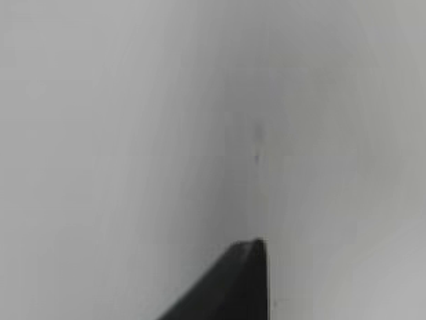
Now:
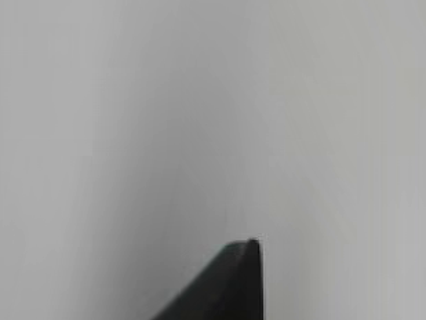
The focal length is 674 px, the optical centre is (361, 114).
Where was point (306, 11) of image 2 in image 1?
hidden
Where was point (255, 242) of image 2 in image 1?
on the gripper
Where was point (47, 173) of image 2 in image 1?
out of view
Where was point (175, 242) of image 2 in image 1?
out of view
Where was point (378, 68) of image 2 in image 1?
out of view
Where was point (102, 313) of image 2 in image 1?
out of view
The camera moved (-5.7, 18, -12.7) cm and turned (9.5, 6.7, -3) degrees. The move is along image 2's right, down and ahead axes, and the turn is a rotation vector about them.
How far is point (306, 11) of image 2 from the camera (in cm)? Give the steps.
Match in image 1: hidden, so can't triangulate
Depth by eye ≈ 40.8 cm
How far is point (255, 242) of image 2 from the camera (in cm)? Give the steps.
Match in image 1: it moves with the camera, so can't triangulate
Depth by eye ≈ 11.3 cm
